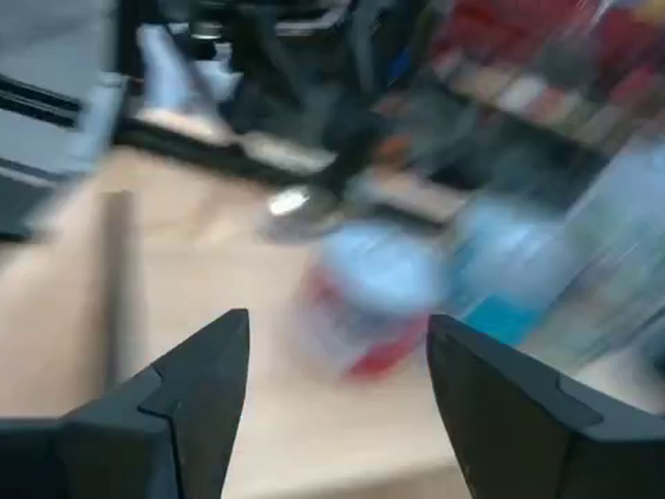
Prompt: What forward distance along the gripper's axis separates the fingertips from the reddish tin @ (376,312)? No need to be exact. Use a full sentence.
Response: For the fingertips to be even with the reddish tin @ (376,312), the arm must advance 5 in.

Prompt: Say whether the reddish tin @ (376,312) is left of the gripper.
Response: Nope.

